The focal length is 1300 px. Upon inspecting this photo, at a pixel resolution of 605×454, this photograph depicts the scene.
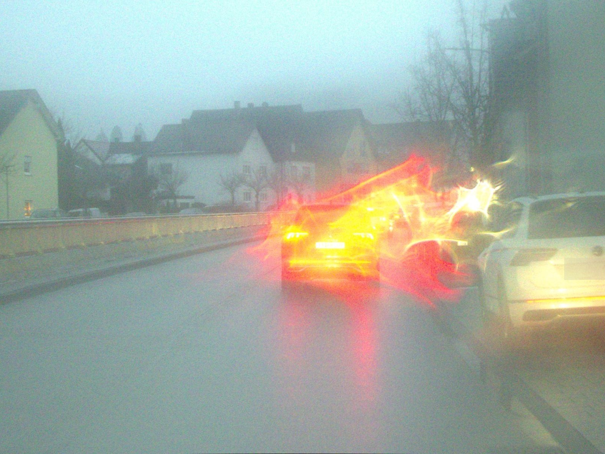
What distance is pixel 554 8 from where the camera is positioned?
119 ft

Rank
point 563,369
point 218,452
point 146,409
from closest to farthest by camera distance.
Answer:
point 218,452 < point 146,409 < point 563,369

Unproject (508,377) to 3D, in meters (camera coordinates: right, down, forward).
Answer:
(1.96, 1.43, 12.38)

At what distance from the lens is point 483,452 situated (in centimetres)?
838

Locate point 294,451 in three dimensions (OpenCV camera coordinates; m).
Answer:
(-0.05, 1.41, 8.17)

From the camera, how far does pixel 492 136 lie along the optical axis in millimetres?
24916

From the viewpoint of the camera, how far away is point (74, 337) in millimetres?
15016

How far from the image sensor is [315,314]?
22.6 metres

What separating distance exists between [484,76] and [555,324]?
12836 millimetres

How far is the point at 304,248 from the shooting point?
22688 millimetres

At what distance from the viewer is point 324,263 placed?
2265 centimetres

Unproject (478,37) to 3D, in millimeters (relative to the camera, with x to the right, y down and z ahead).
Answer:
(3399, -3625, 25011)

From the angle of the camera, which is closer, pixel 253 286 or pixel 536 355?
pixel 536 355

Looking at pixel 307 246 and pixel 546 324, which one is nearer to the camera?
pixel 546 324

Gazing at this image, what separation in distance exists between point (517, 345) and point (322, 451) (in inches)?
222

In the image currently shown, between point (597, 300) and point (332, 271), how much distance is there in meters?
10.1

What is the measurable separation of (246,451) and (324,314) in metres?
14.3

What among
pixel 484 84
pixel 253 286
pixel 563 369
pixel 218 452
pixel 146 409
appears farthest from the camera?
pixel 484 84

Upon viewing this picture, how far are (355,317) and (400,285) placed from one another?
971 mm

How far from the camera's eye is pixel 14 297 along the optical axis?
1983cm

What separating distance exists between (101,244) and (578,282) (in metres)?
19.0

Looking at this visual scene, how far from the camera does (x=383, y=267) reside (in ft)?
74.4

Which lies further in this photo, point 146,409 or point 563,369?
point 563,369
